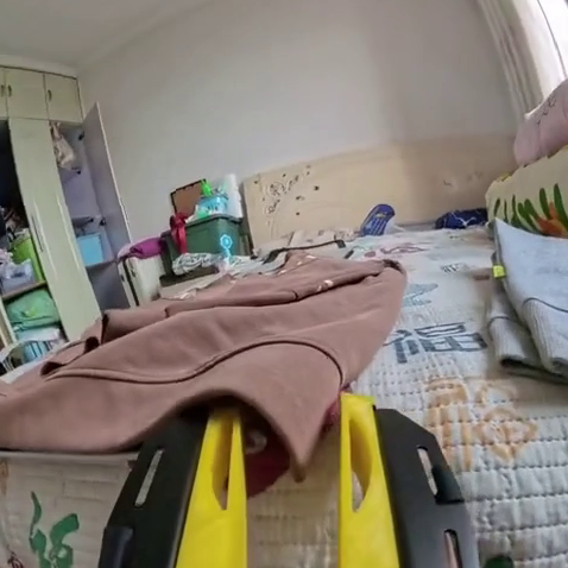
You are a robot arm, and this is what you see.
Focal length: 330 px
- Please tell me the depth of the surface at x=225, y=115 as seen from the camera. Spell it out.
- Thirteen feet
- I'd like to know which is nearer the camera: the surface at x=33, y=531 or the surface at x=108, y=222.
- The surface at x=33, y=531
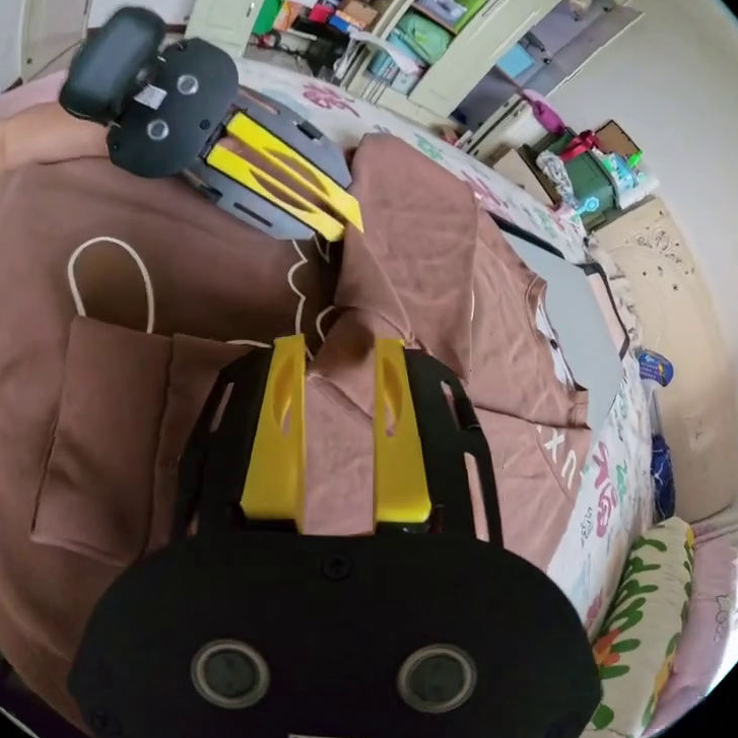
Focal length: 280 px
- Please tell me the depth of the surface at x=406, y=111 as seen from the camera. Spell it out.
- Nine feet
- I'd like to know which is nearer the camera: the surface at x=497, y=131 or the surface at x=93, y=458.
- The surface at x=93, y=458
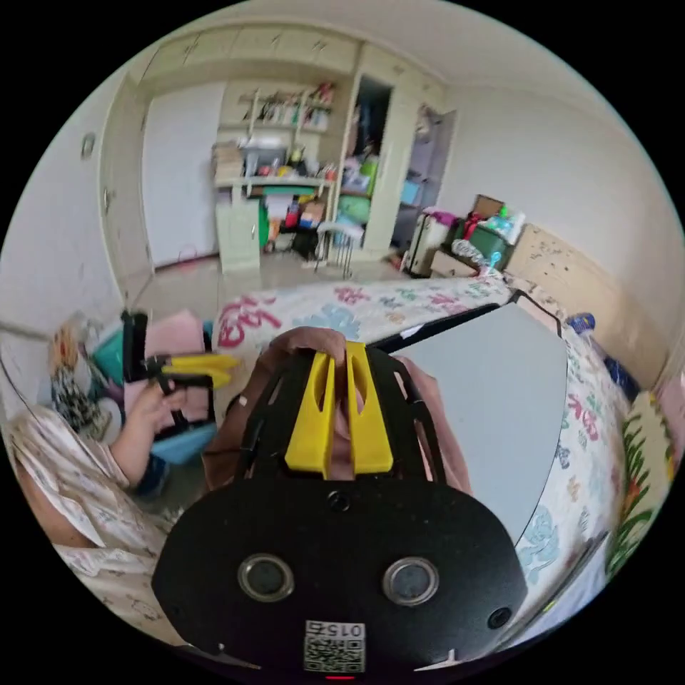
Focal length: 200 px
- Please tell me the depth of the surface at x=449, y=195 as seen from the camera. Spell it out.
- Nine feet
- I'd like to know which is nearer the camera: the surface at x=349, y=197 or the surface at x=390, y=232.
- The surface at x=349, y=197
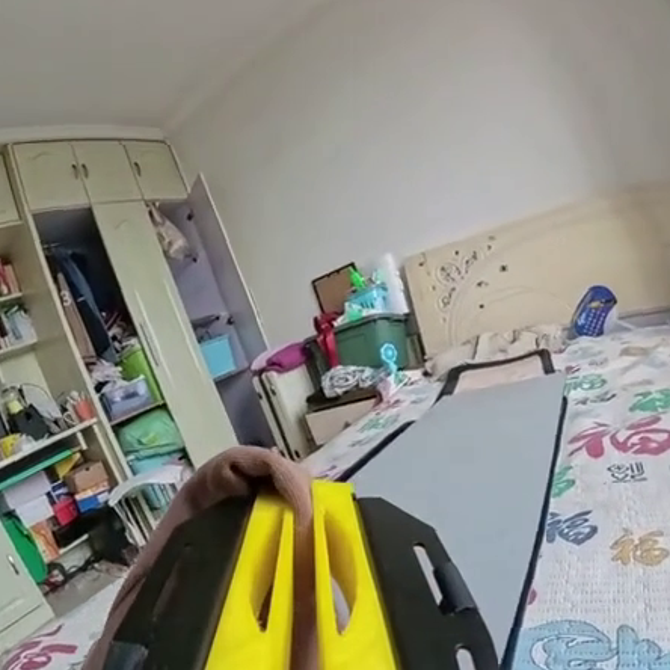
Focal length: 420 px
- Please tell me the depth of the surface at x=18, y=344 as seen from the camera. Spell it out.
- Twelve feet
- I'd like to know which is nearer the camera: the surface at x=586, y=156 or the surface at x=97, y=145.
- The surface at x=586, y=156
